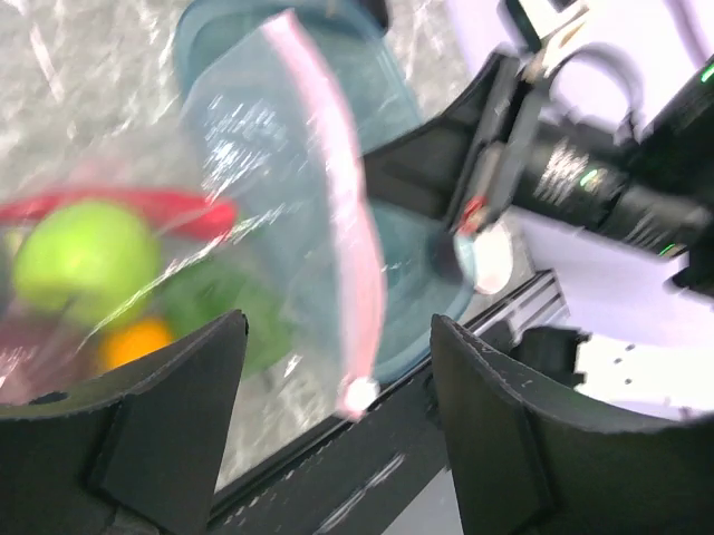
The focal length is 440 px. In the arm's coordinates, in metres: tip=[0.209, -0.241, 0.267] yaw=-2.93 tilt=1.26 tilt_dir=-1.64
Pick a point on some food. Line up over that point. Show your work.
Food: pixel (90, 256)
Going straight down, the gripper lands at: (138, 357)
Offset right in the picture ≈ -0.056 m
Offset up in the picture ≈ 0.049 m
Picture right, in the arm's axes = (cos(yaw), sin(yaw)) = (cos(-2.93), sin(-2.93)) = (-0.978, -0.210)
Picture up, in the arm's axes = (-sin(yaw), cos(yaw)) = (0.210, -0.978)
Move = offset right × picture right + offset up × picture up = -0.056 × (-0.978, -0.210) + 0.049 × (0.210, -0.978) = (0.065, -0.036) m
Goal = tip + move = (0.209, -0.241) + (0.065, -0.036) = (0.274, -0.277) m
Distance to move = √(0.065² + (-0.036)²) = 0.074 m
Lined up to begin with (within 0.02 m)? 0.074 ≥ 0.02, so no
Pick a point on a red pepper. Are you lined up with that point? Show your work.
Red pepper: pixel (194, 216)
Going straight down, the gripper lands at: (138, 357)
Offset right in the picture ≈ 0.000 m
Offset up in the picture ≈ 0.089 m
Picture right, in the arm's axes = (cos(yaw), sin(yaw)) = (cos(-2.93), sin(-2.93)) = (-0.978, -0.210)
Picture up, in the arm's axes = (-sin(yaw), cos(yaw)) = (0.210, -0.978)
Move = offset right × picture right + offset up × picture up = 0.000 × (-0.978, -0.210) + 0.089 × (0.210, -0.978) = (0.019, -0.087) m
Goal = tip + move = (0.209, -0.241) + (0.019, -0.087) = (0.228, -0.328) m
Distance to move = √(0.019² + (-0.087)²) = 0.089 m
Lined up (within 0.02 m)? 0.089 ≥ 0.02, so no
